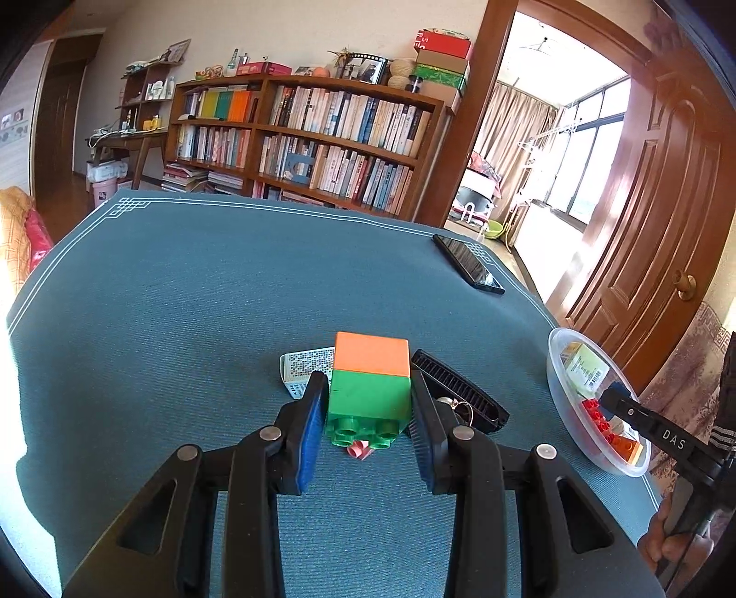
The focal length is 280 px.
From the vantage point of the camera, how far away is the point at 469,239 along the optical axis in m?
0.59

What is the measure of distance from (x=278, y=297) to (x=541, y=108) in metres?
5.29

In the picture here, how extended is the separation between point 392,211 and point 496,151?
4053 mm

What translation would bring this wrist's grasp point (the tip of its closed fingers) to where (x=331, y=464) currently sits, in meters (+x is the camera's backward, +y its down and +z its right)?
(-0.023, 0.061, -0.019)

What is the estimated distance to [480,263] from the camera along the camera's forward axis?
0.47 m

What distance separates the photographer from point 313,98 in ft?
3.21

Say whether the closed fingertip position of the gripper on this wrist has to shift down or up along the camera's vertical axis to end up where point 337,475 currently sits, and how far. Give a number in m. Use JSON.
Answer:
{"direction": "down", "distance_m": 0.067}

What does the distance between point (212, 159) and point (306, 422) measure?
5.587 feet

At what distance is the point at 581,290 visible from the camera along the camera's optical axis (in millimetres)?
1002

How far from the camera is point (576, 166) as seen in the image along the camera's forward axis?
2.40m

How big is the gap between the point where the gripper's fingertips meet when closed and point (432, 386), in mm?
106

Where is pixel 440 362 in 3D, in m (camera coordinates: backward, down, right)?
(-0.233, 0.047, 0.066)

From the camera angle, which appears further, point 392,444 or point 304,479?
point 392,444

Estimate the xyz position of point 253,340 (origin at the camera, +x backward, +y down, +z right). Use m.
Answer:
(-0.211, 0.026, -0.087)

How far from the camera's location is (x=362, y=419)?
0.330 feet

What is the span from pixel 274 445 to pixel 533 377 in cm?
29.3

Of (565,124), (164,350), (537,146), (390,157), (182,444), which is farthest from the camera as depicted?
(537,146)

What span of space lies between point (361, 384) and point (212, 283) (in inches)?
8.32

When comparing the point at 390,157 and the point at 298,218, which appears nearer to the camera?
the point at 298,218

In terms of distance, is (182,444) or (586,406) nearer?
(182,444)

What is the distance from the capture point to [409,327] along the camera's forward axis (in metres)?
0.28

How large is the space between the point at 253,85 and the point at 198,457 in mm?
1588

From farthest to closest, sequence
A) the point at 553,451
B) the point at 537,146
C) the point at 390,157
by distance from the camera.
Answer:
the point at 537,146, the point at 390,157, the point at 553,451

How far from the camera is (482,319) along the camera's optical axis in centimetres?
33.0

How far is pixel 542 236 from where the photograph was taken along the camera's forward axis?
3053mm

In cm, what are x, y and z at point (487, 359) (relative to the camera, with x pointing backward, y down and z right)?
(-27.3, 5.4, 13.1)

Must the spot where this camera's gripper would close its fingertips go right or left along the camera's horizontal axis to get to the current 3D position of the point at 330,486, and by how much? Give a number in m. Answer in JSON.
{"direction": "left", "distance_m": 0.019}
